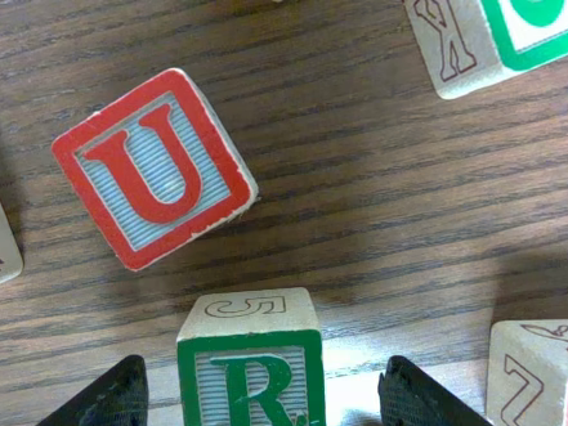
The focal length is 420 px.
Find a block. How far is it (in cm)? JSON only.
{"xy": [152, 165], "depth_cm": 7.9}
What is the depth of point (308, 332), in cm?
8.4
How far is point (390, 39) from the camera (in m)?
0.104
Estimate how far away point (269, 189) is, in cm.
10.9
